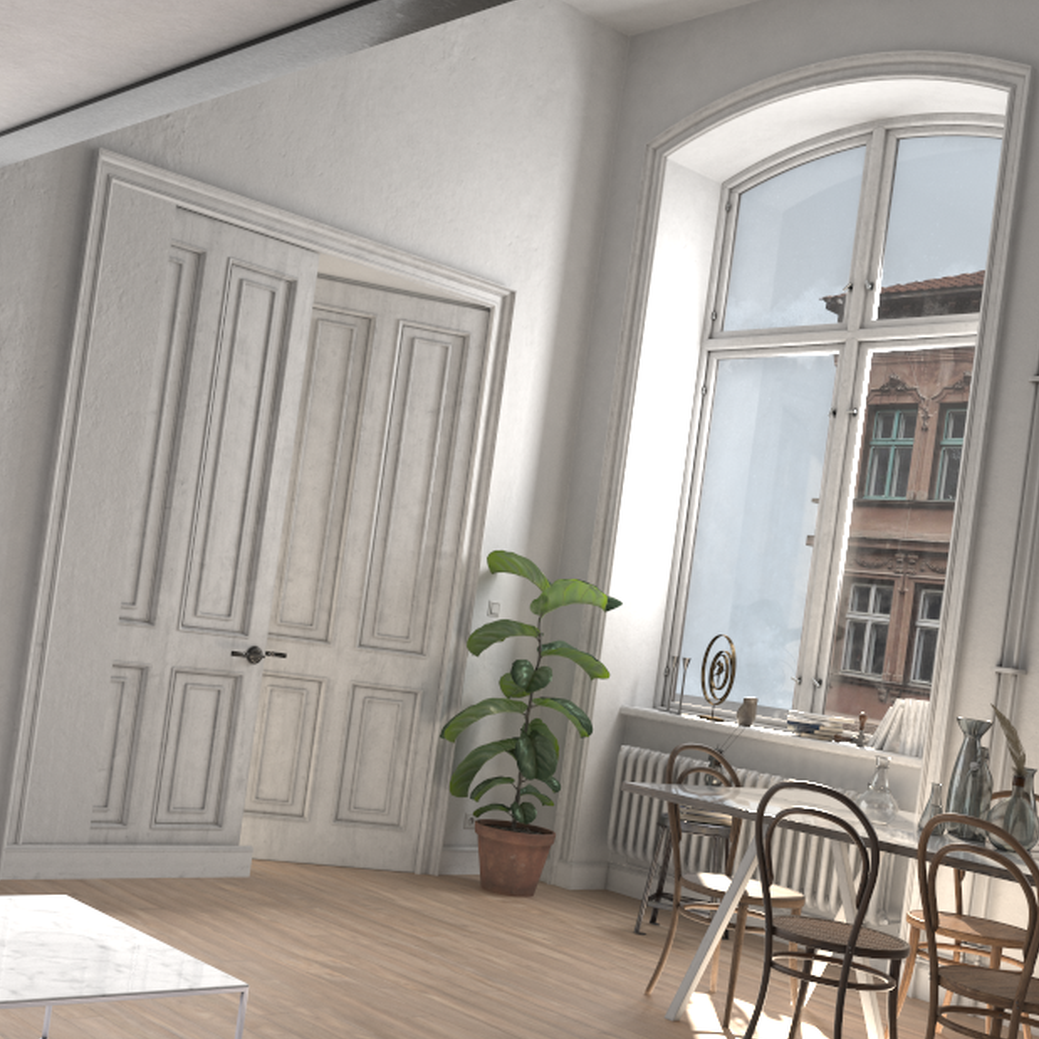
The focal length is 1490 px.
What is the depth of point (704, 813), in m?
6.631
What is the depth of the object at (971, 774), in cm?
495.0
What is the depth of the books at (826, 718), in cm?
688.6
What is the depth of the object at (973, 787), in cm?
480.2
